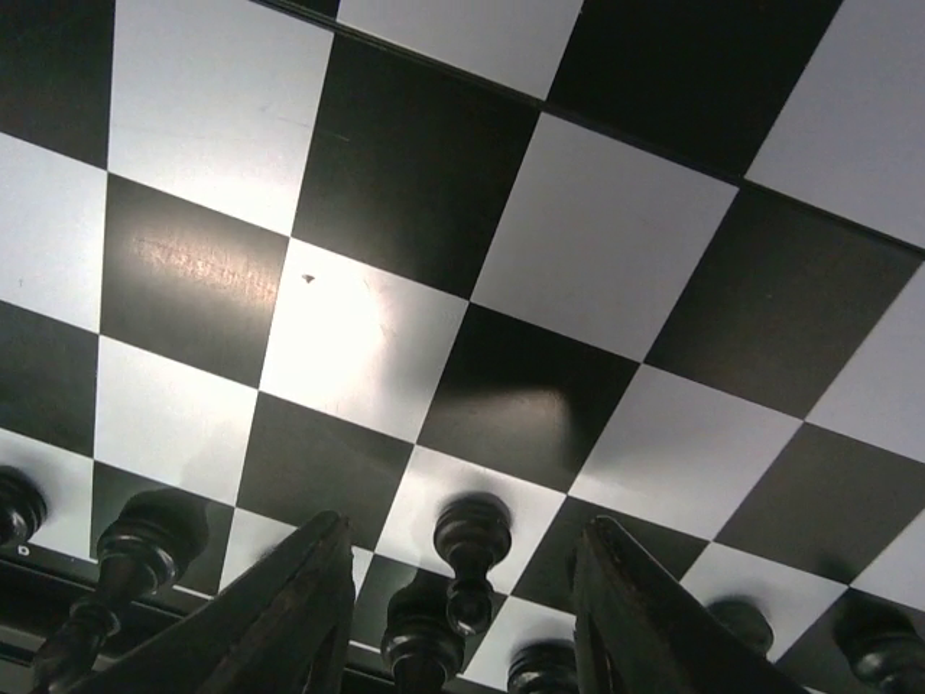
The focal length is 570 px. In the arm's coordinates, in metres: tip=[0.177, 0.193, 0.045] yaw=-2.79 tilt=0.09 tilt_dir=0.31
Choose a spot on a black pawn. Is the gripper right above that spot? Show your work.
Black pawn: pixel (473, 527)
Spot straight below the gripper: (478, 478)
Error right in the image ~ 0.000 m
Error up in the image ~ -0.006 m
Image right, in the arm's axes = (cos(yaw), sin(yaw)) = (cos(-2.79), sin(-2.79)) = (-0.939, -0.344)
Image up, in the arm's axes = (-sin(yaw), cos(yaw)) = (0.344, -0.939)
Move = error right * image right + error up * image up = 0.000 * (-0.939, -0.344) + (-0.006) * (0.344, -0.939) = (-0.002, 0.006) m
Goal = tip + move = (0.177, 0.193) + (-0.002, 0.006) = (0.175, 0.199) m
Distance to move = sqrt((-0.002)**2 + 0.006**2) = 0.006 m
Lined up (within 0.02 m)? 0.006 < 0.02, so yes
